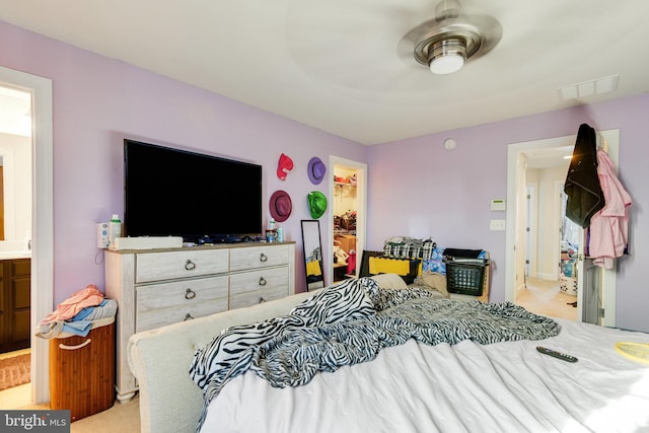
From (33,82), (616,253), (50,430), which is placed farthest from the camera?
(616,253)

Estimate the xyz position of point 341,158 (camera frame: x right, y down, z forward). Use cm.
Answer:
(24, -83, 420)

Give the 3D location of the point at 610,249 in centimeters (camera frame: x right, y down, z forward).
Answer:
(252, 29, 257)

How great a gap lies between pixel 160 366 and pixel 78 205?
1609 millimetres

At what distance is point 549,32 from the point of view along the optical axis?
1779 millimetres

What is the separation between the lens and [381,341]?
1278mm

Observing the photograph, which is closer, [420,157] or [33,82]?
[33,82]

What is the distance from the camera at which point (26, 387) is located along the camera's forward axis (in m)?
2.12

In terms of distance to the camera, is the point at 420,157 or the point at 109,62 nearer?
the point at 109,62

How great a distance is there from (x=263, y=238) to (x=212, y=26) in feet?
6.27

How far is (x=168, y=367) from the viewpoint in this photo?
1.10 metres

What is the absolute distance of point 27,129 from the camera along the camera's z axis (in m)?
3.23

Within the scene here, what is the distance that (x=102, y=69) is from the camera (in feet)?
7.06

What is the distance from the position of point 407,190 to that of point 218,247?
287 cm

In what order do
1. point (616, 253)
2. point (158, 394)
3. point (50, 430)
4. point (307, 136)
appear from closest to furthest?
point (158, 394) < point (50, 430) < point (616, 253) < point (307, 136)

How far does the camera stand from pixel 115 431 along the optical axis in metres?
1.70

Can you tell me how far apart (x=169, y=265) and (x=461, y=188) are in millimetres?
3401

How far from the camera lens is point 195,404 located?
1145 millimetres

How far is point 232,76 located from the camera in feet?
8.02

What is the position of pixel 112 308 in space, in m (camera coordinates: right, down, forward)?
(-1.37, 0.60, 1.89)

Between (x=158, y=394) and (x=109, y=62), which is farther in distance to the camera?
(x=109, y=62)

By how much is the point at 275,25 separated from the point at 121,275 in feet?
6.07

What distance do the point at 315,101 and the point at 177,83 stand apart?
125 cm
